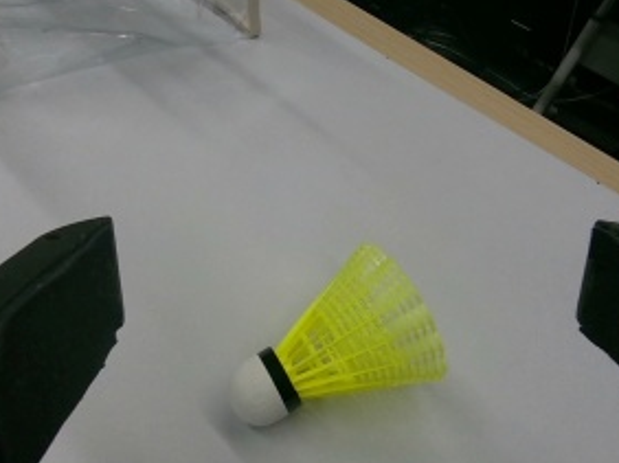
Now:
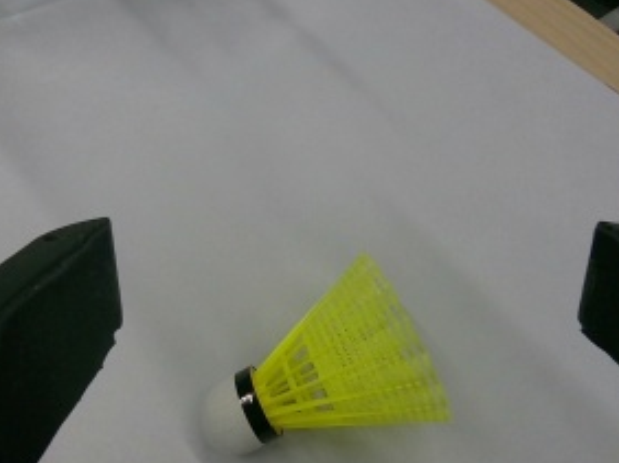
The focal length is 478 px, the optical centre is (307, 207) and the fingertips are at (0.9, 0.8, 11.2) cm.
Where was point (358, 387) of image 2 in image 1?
[371, 348]
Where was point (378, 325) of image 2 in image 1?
[386, 293]
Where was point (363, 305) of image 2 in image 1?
[368, 277]
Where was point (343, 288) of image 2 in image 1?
[348, 271]
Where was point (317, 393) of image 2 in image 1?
[333, 357]
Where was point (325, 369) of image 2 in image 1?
[341, 335]
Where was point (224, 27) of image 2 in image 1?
[215, 96]
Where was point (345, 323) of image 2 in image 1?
[357, 295]
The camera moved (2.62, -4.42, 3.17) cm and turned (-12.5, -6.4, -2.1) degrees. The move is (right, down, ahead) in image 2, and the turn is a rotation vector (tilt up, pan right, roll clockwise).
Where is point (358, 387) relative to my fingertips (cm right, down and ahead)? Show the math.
Match in image 1: (371, 348)
Lens distortion: small
With the camera's turn undone = (371, 348) rotated by (12.5, 6.4, 2.1) degrees = (420, 245)
Disparity in y = 245 - 387 = -142 px
Pixels from centre = 245 - 207 = 38 px
Depth = (focal length × move down - pixels from centre × move ahead) / disparity = (478 × (-4.42) - 38 × 3.17) / (-142) = (-2112.76 - 120.46) / (-142) = -2233.22 / (-142) = 15.7 cm
Right of the camera = (x - centre x) × depth / focal length = (358 - 307) × 15.7 / 478 = 1.7 cm
Down from the camera = (y - centre y) × depth / focal length = (387 - 207) × 15.7 / 478 = 5.9 cm
From the fingertips = (right, down, depth) - fingertips = (1.7, 5.9, 15.7) - (0.9, 0.8, 11.2) = (0.8, 5.1, 4.5) cm
Would closing now pinch that exact spot? no
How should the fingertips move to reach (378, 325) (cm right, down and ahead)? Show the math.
Match in image 1: (386, 293)
Lens distortion: small
With the camera's turn undone = (386, 293) rotated by (12.5, 6.4, 2.1) degrees = (439, 192)
Disparity in y = 192 - 325 = -133 px
Pixels from centre = 192 - 207 = -15 px
Depth = (focal length × move down - pixels from centre × move ahead) / disparity = (478 × (-4.42) - (-15) × 3.17) / (-133) = (-2112.76 - (-47.55)) / (-133) = -2065.21 / (-133) = 15.5 cm
Right of the camera = (x - centre x) × depth / focal length = (378 - 307) × 15.5 / 478 = 2.3 cm
Down from the camera = (y - centre y) × depth / focal length = (325 - 207) × 15.5 / 478 = 3.8 cm
From the fingertips = (right, down, depth) - fingertips = (2.3, 3.8, 15.5) - (0.9, 0.8, 11.2) = (1.4, 3.0, 4.3) cm
Would closing now pinch that exact spot? no
